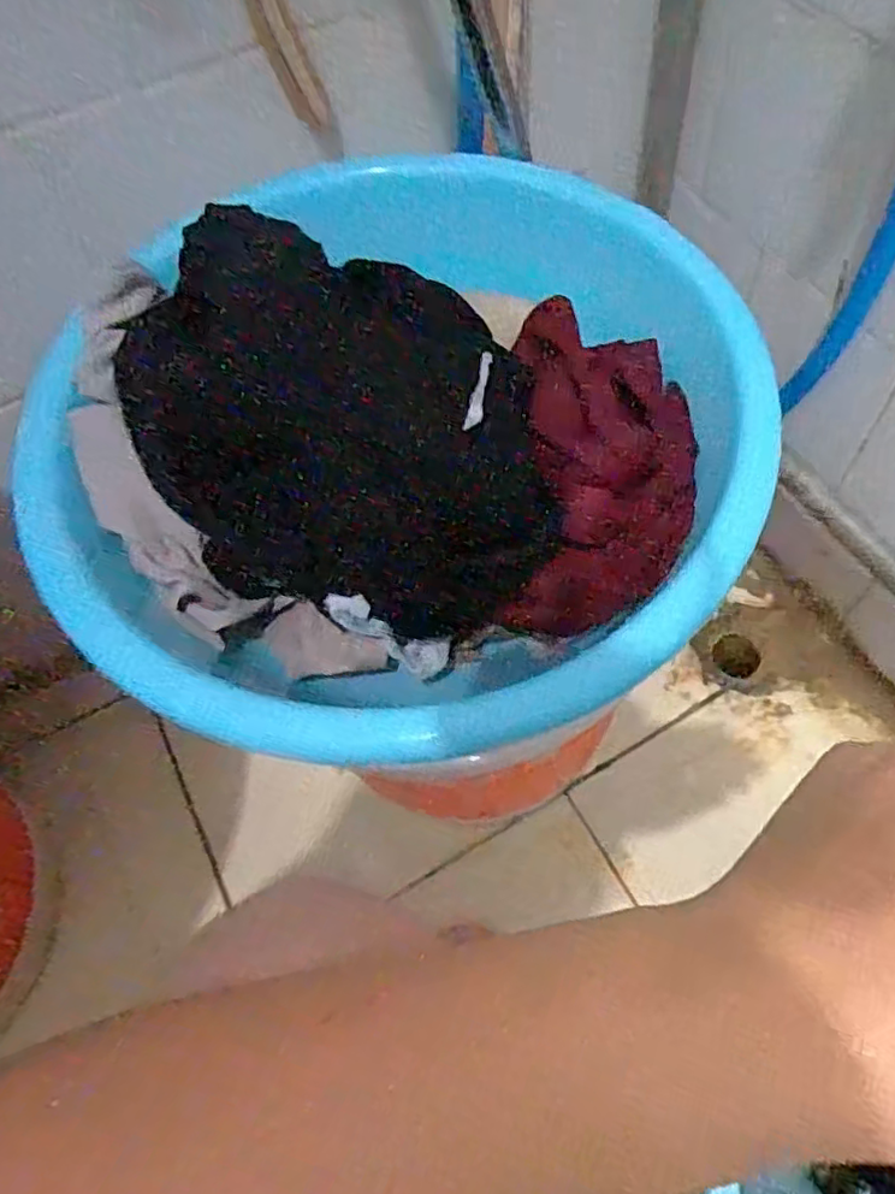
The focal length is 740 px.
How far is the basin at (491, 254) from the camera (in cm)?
37.9
